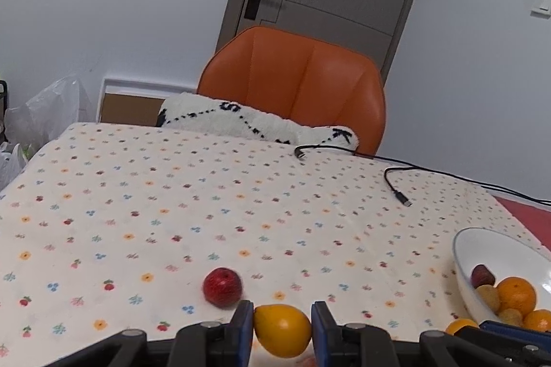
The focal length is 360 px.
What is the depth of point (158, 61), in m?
1.46
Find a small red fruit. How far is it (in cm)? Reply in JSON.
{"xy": [222, 286], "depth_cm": 21.9}
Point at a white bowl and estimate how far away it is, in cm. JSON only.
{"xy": [506, 256], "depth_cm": 35.4}
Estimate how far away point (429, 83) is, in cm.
146.2
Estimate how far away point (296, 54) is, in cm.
89.2
